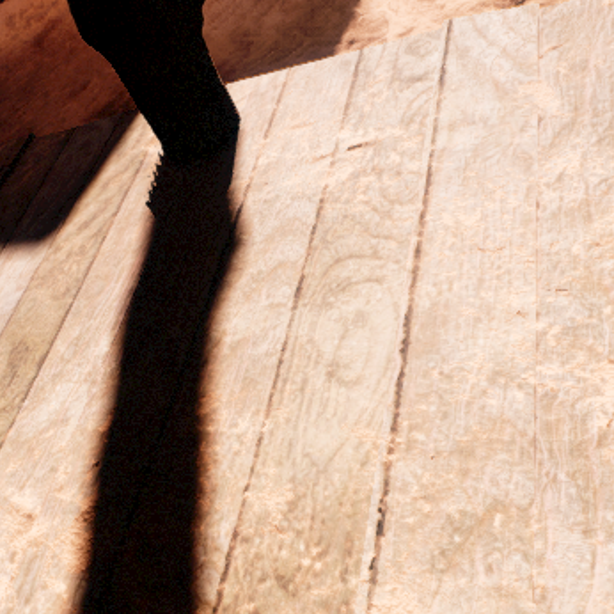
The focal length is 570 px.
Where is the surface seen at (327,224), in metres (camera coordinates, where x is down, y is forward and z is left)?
(-0.20, 1.50, -0.04)

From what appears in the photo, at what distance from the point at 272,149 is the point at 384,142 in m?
0.35

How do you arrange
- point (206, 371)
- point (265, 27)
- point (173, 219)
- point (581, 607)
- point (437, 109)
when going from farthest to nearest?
point (265, 27) > point (173, 219) > point (437, 109) > point (206, 371) > point (581, 607)

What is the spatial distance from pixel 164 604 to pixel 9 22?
8460mm

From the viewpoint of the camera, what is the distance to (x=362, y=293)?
4.31 ft

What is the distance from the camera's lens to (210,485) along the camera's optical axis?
1.11m

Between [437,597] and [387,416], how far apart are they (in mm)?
329

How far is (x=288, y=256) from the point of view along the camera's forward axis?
1.47 metres

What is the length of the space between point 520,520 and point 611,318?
0.42 m

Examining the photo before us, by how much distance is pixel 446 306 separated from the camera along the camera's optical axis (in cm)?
122

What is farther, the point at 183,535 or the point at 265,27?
the point at 265,27

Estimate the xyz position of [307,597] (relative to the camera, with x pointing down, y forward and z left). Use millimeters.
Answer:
(494, 921, 0)

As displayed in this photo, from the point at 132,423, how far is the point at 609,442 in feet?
3.11

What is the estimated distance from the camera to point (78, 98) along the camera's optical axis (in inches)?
199

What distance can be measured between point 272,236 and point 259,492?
0.71 meters

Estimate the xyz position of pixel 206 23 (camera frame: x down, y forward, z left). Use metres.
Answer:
(-2.36, 5.04, 0.89)

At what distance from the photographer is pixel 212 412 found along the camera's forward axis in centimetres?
123

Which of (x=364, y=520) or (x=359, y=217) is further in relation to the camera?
(x=359, y=217)

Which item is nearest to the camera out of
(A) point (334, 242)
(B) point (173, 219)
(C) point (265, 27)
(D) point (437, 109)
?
(A) point (334, 242)

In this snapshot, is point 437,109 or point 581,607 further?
point 437,109

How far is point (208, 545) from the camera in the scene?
1.03 meters

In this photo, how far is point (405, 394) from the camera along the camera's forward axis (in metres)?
1.11

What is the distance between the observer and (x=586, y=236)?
1251mm
